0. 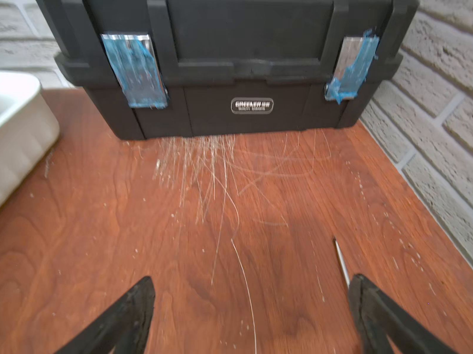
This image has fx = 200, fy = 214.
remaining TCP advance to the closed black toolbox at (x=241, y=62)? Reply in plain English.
About 0.188 meters along the axis.
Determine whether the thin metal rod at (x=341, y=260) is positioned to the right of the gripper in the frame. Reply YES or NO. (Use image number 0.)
YES
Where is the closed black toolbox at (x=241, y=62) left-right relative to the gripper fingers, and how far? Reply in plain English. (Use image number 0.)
I'd say 0.016 meters to the left.
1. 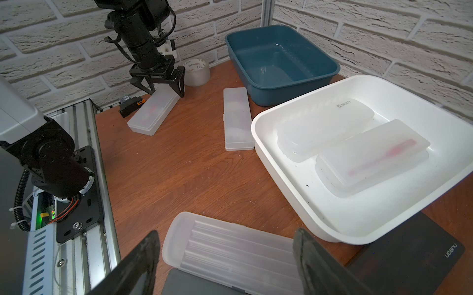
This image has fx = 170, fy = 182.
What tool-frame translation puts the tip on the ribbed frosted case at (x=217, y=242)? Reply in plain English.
Estimate: 0.018 meters to the left, 0.153 meters down and 0.103 meters forward.
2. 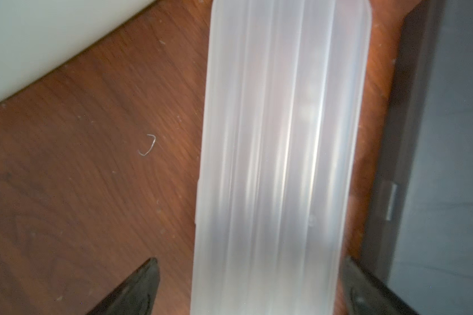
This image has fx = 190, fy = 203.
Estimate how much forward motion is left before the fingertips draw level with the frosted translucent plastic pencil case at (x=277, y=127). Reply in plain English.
Around 0.042 meters forward.
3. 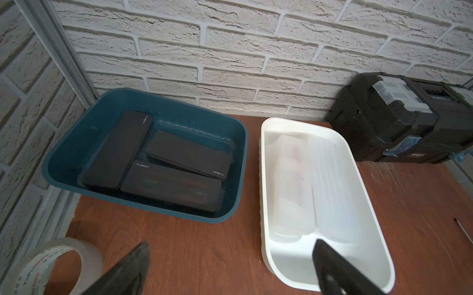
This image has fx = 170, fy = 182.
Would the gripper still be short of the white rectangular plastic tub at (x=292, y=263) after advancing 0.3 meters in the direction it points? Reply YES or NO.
NO
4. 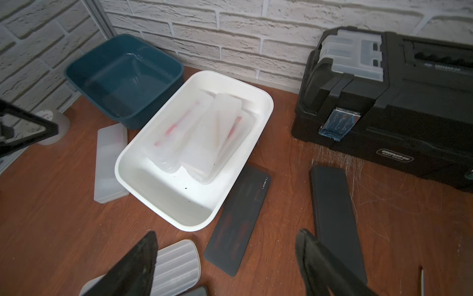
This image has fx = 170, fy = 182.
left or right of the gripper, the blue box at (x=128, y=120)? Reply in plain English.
That's left.
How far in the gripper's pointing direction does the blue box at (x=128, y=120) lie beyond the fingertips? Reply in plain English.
Looks like 0.346 meters.
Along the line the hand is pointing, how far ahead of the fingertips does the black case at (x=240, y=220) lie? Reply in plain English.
0.174 meters forward.
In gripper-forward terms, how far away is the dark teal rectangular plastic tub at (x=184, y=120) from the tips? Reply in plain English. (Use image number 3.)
About 0.376 meters.
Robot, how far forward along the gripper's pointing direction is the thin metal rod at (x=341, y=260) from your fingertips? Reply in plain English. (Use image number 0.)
About 0.087 meters, forward only.
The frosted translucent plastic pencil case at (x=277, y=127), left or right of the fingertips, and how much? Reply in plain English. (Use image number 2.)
Probably 0.015 meters to the right.
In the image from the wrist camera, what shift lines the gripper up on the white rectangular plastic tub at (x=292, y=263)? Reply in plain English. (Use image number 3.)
Shift it 0.118 meters to the right and 0.248 meters down.
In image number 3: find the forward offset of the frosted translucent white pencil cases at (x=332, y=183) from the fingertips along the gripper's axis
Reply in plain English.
0.222 meters ahead.
